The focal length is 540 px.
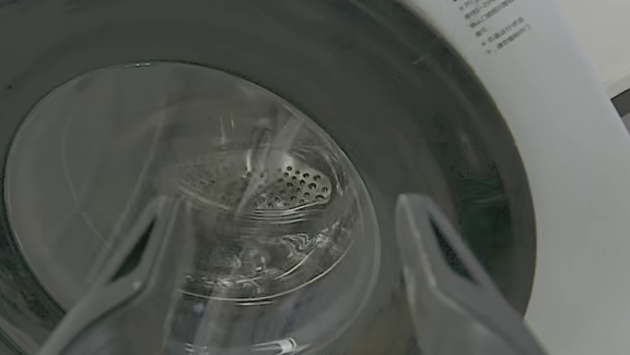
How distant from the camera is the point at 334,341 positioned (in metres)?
0.483

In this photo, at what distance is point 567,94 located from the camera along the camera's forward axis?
14.12 inches

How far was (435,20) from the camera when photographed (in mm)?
340

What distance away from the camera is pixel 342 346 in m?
0.478

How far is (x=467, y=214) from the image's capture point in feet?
1.175

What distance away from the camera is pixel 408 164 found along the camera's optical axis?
35.5 centimetres

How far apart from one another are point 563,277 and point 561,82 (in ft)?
0.532

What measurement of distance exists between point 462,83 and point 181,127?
23.3 cm

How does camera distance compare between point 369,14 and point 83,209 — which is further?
point 83,209

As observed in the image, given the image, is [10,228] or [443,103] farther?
[10,228]

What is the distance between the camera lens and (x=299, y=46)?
32.4cm

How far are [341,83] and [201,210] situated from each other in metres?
0.213

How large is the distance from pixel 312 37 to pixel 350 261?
8.28 inches

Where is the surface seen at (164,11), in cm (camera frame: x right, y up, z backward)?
(-9.2, 10.1, -32.5)

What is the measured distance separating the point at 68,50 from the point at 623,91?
919 mm

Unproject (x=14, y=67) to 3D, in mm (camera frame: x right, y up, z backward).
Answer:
(-206, 75, -359)

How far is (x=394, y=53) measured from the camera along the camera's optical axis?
0.311 m

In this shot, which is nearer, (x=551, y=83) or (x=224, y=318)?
(x=551, y=83)

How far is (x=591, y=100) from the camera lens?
1.179ft

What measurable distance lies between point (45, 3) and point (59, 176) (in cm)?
16.9

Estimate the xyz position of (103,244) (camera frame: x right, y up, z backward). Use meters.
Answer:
(-0.194, -0.061, -0.485)
